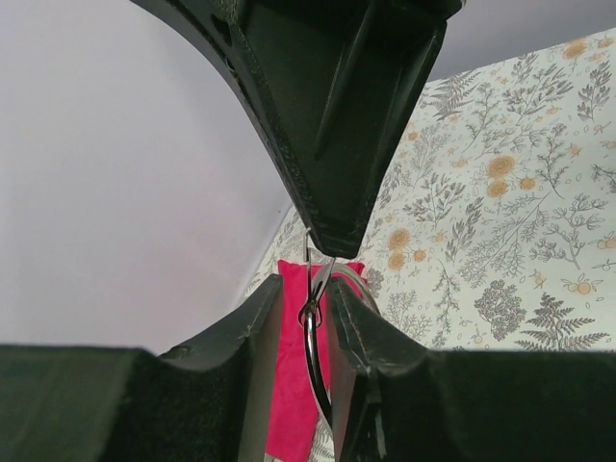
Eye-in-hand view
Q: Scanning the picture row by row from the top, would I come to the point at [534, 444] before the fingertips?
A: no
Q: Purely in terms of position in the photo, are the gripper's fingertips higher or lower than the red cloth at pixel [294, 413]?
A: higher
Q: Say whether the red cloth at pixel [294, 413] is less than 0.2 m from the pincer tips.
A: no
